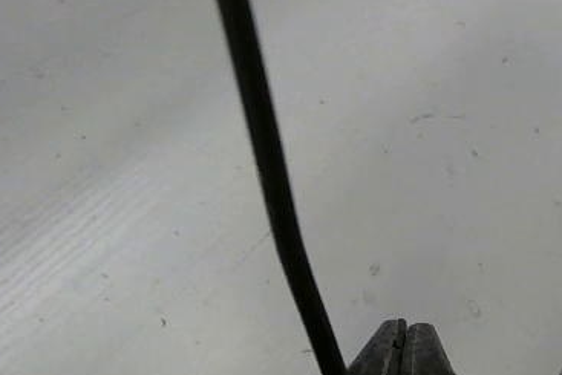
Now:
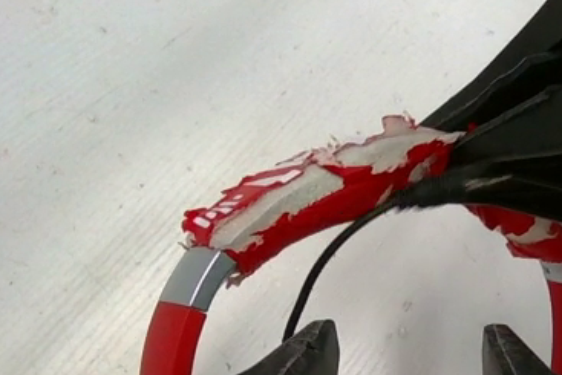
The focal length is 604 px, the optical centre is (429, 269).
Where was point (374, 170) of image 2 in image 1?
moved
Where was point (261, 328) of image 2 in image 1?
[206, 284]
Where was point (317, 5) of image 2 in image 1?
out of view
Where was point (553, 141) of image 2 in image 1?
moved
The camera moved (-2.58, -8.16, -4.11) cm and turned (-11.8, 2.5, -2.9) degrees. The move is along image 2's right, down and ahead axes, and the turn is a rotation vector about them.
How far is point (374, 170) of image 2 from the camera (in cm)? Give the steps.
Match in image 1: it moved, so can't triangulate
Depth by eye ≈ 15.4 cm
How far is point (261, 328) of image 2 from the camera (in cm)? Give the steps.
Match in image 1: (206, 284)
Lens distortion: small
Corrected for the turn = (206, 284) rotated by (11.8, -2.5, 2.9) degrees = (174, 145)
Parallax in y = 145 − 328 = -183 px
Pixels from centre = 145 − 269 = -124 px
Depth = (focal length × move down − pixels from centre × move ahead) ÷ parallax = (604 × (-8.16) − (-124) × (-4.11)) ÷ (-183) = (-4928.64 − 509.64) ÷ (-183) = -5438.28 ÷ (-183) = 29.7 cm
